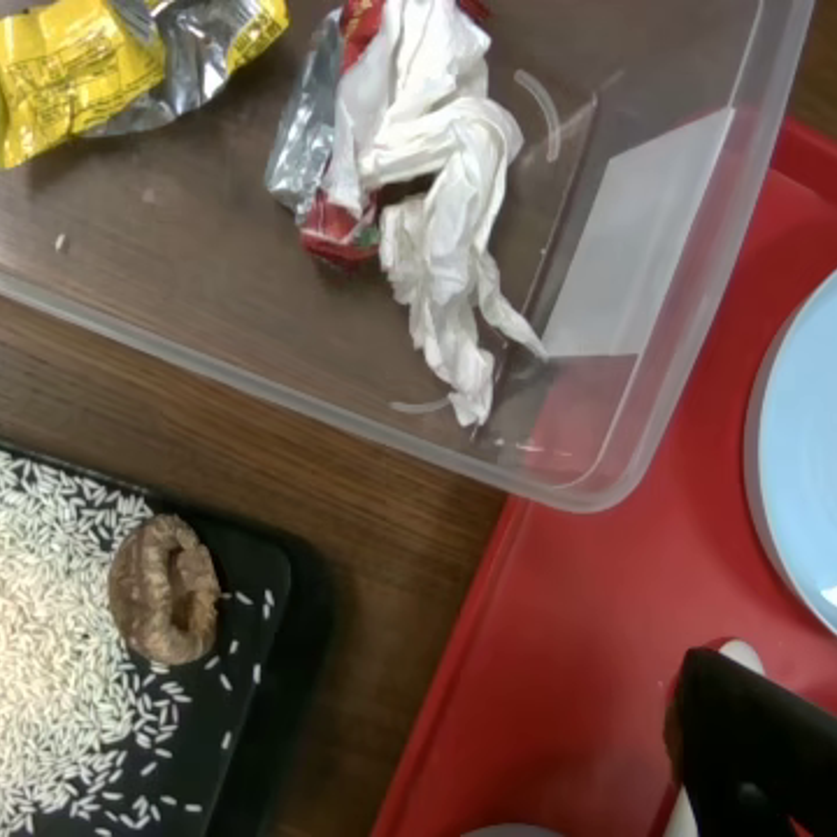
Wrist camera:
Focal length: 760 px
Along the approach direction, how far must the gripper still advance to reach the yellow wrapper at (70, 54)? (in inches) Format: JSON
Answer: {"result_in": 8.2}
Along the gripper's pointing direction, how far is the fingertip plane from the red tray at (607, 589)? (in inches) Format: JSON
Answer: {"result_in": 6.9}
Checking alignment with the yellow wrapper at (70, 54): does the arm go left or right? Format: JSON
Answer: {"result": "left"}
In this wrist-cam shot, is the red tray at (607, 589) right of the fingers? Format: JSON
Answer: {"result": true}
